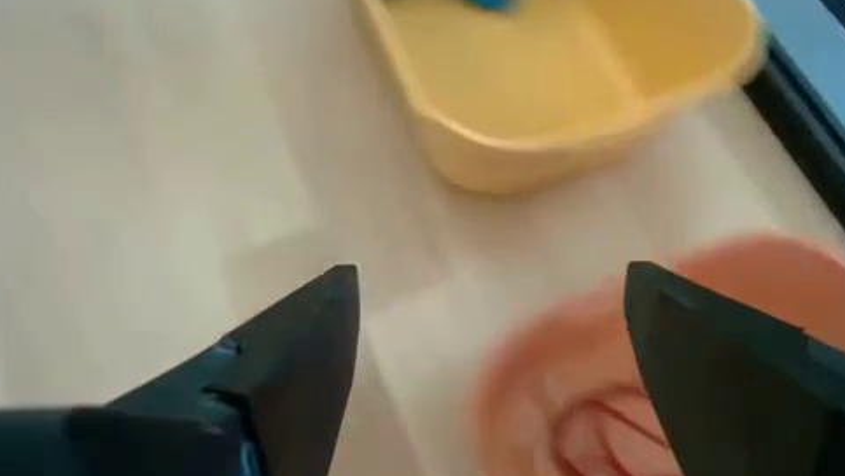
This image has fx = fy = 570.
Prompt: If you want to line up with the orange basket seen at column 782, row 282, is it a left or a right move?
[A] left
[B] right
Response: [B] right

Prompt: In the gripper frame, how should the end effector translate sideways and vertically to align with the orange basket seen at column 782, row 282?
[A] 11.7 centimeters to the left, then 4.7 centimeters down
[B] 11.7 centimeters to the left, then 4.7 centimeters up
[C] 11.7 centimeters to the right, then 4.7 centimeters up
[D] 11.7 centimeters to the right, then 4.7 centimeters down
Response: [D] 11.7 centimeters to the right, then 4.7 centimeters down

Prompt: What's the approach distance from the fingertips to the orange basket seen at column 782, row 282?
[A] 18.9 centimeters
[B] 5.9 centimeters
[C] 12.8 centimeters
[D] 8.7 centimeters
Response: [D] 8.7 centimeters

